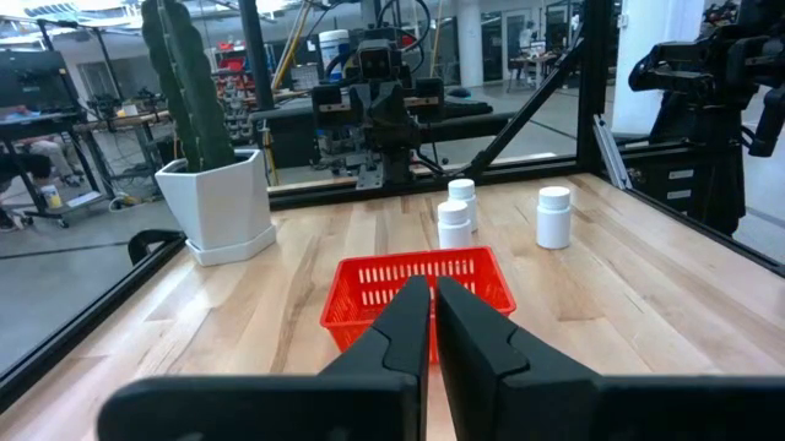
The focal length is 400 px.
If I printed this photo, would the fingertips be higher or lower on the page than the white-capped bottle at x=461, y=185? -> lower
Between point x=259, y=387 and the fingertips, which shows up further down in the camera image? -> point x=259, y=387
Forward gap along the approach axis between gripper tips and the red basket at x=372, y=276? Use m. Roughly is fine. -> 0.27 meters
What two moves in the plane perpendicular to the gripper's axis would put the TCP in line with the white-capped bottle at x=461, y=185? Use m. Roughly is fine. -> 0.08 meters to the right / 0.08 meters down
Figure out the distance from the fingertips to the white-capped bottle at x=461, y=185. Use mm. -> 435 millimeters
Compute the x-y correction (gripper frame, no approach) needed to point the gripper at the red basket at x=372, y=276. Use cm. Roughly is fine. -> 4 centimeters to the left / 13 centimeters down
